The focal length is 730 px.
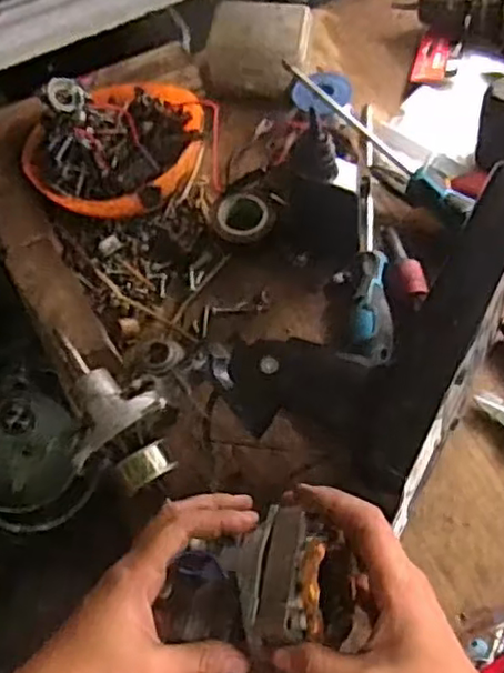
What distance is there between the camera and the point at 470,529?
48.6cm

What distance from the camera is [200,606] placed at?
16.12 inches

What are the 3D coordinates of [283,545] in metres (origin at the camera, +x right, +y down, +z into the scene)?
(0.017, 0.114, 0.389)

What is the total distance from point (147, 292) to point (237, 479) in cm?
18.5

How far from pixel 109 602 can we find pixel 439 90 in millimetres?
553

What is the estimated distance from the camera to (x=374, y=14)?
0.786 meters

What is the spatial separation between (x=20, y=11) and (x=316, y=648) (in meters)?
0.625

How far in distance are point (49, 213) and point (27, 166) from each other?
4.2 cm

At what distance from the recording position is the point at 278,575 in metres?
0.376

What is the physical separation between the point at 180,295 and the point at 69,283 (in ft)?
0.285

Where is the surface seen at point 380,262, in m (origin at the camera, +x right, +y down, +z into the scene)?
(0.104, -0.057, 0.591)

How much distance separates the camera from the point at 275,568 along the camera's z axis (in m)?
0.379

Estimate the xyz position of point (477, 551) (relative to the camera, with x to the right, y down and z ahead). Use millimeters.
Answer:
(155, 148, 477)

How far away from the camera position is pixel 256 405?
499 mm

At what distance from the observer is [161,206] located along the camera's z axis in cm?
67.5

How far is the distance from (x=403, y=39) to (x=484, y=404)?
42.2cm

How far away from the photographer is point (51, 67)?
0.980 m

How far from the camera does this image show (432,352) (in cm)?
44.8
